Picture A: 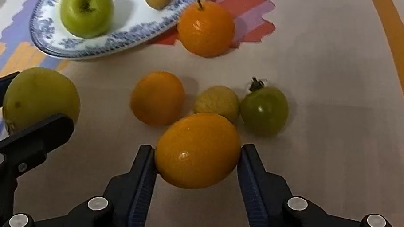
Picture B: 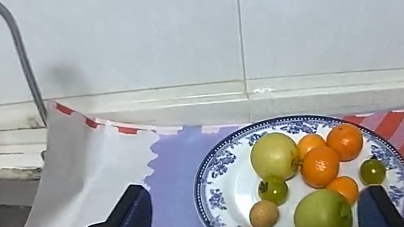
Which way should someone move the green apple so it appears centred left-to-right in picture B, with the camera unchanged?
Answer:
Left.
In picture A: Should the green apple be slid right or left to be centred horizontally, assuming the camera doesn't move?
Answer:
Right.
